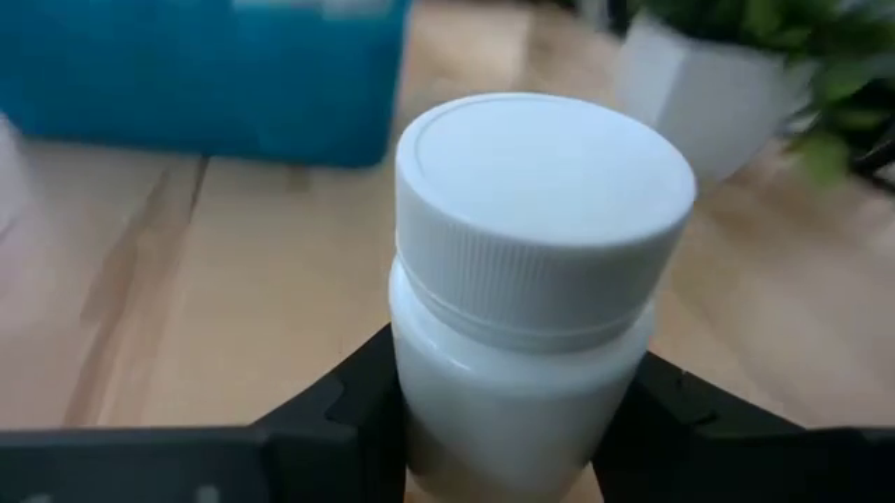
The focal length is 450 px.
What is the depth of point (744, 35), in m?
0.183
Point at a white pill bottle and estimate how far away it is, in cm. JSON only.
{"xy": [546, 189], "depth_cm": 5.2}
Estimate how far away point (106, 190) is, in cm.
17.5
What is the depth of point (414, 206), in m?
0.052
